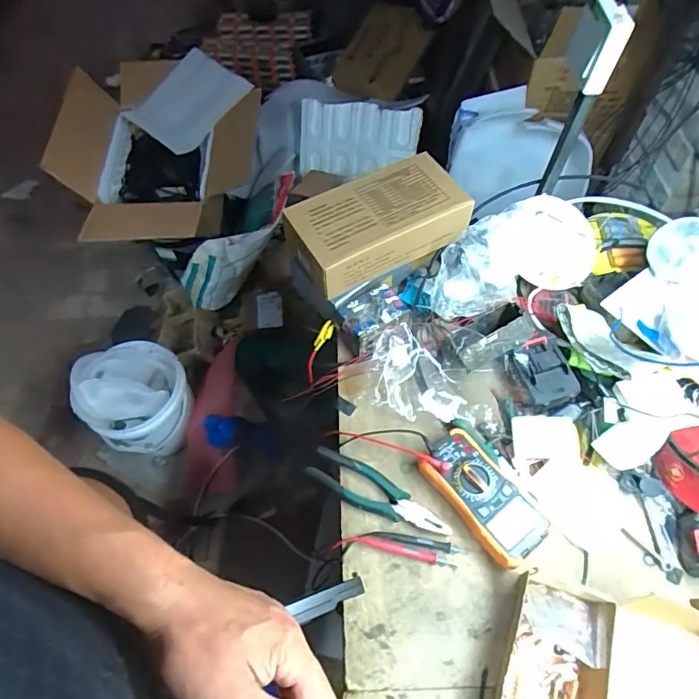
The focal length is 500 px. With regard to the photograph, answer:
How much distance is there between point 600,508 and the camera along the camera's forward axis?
66.4 centimetres

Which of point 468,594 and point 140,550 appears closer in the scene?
point 140,550

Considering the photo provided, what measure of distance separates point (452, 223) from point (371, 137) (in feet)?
2.703

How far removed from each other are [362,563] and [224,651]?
360mm

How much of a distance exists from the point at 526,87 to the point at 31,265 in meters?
1.802

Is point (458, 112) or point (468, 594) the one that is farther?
point (458, 112)

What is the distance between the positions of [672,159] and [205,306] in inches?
47.66

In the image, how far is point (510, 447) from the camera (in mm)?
683

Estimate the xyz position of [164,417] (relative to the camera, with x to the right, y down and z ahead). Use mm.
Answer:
(-469, 173, 1260)

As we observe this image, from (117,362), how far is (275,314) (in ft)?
1.483

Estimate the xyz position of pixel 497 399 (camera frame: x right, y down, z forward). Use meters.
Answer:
(0.214, 0.072, 0.719)

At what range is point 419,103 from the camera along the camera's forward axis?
4.543 feet

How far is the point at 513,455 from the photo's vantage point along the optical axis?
68.0 centimetres

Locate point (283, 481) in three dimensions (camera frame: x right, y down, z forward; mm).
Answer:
(-177, 356, 1340)

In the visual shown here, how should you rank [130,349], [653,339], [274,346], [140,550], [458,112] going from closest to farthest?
[140,550] < [653,339] < [458,112] < [130,349] < [274,346]

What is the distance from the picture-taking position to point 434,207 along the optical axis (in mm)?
725

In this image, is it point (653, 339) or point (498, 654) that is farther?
point (653, 339)

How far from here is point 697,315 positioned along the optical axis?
735 millimetres

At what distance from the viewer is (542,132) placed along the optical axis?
1174 mm

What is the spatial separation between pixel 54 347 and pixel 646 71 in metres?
1.841

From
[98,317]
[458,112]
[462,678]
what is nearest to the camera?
[462,678]

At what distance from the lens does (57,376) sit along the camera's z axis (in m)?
1.595

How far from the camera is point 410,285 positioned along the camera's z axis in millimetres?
808
